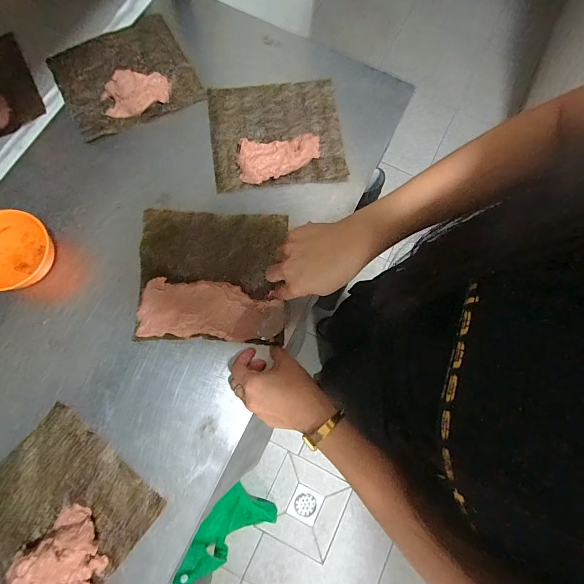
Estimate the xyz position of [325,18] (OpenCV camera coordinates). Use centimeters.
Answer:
(16.8, -136.3, 171.3)

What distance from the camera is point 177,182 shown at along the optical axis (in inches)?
20.63

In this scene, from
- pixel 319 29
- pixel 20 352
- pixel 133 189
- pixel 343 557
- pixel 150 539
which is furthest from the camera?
pixel 319 29

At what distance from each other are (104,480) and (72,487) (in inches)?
1.46

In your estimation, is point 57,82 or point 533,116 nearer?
point 533,116

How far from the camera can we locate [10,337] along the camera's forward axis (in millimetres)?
455

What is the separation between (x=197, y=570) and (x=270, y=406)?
2.772 ft

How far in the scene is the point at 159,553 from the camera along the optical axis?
1.336 ft

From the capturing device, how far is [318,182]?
530 mm

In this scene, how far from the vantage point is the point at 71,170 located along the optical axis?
1.716 ft

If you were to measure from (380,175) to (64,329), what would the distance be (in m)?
0.540

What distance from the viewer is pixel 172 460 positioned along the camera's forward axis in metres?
0.428

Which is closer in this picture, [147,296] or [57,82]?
[147,296]

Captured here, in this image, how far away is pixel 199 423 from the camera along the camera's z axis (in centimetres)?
44.1

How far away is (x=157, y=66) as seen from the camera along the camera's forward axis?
56.4 centimetres

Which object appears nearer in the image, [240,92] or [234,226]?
[234,226]

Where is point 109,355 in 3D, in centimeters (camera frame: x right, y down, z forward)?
(-23.8, 8.2, 45.6)

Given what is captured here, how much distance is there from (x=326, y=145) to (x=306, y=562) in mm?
1239

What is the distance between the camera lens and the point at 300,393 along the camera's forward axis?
0.375 meters

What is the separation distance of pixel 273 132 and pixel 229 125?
7.0cm

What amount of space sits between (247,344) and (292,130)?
0.342 m

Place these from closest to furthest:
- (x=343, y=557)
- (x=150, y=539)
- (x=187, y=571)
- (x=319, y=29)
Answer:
(x=150, y=539)
(x=187, y=571)
(x=343, y=557)
(x=319, y=29)

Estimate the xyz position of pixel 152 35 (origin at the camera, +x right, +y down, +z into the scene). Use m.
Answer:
(-0.228, -0.421, 0.568)
